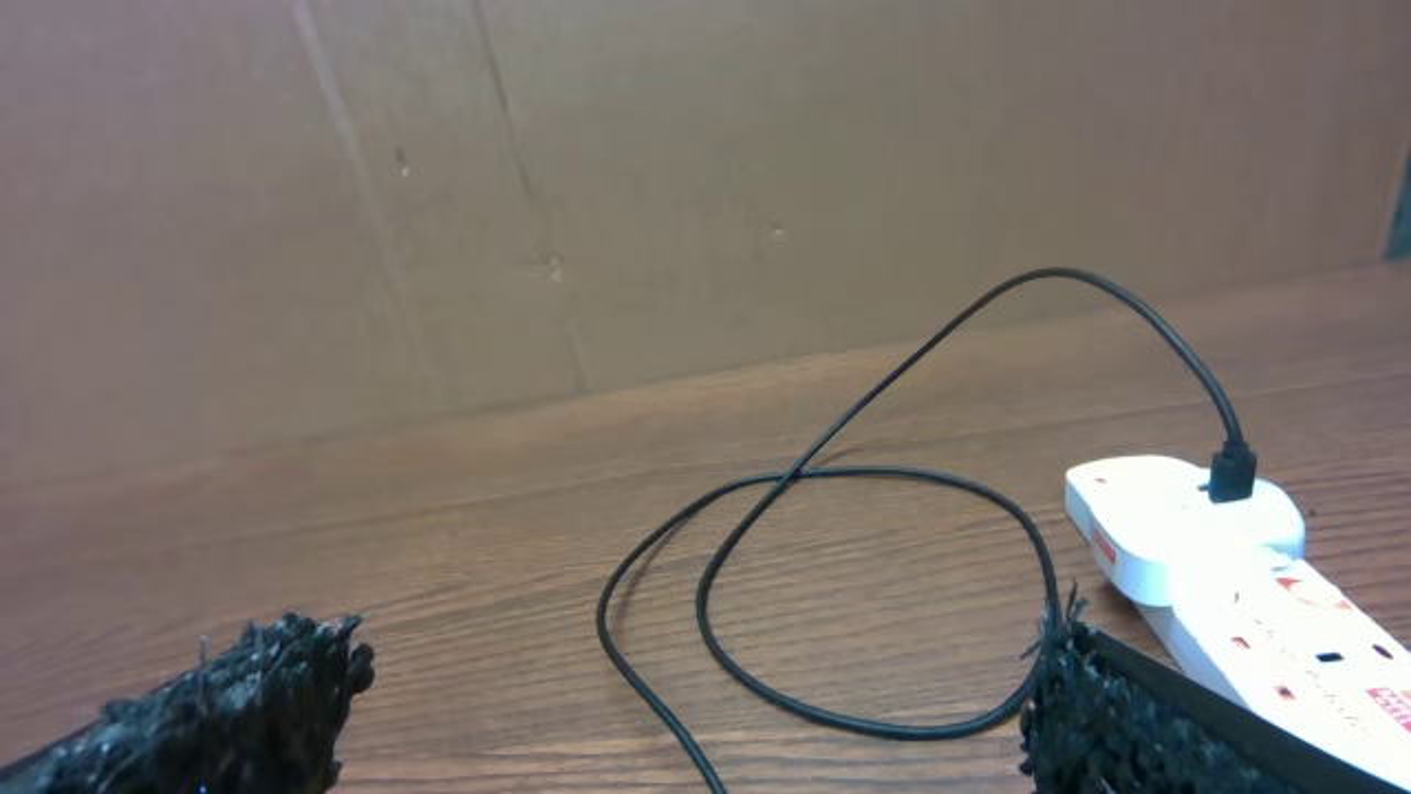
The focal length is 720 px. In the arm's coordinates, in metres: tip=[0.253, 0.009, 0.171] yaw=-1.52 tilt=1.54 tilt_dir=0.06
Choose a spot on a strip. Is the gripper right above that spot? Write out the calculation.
Strip: pixel (1202, 554)
Where the gripper would land: below the picture
Error right in the picture: about 0.168 m
Error up in the picture: about 0.146 m
Picture right, in the arm's axes = (cos(yaw), sin(yaw)) = (cos(-1.52), sin(-1.52)) = (0.051, -0.999)
Picture up, in the arm's axes = (-sin(yaw), cos(yaw)) = (0.999, 0.051)
Move = error right * picture right + error up * picture up = 0.168 * (0.051, -0.999) + 0.146 * (0.999, 0.051) = (0.154, -0.160) m
Goal = tip + move = (0.253, 0.009) + (0.154, -0.160) = (0.407, -0.151) m
Distance to move = sqrt(0.154^2 + (-0.160)^2) = 0.222 m
Lined up (within 0.02 m)? 0.222 >= 0.02, so no
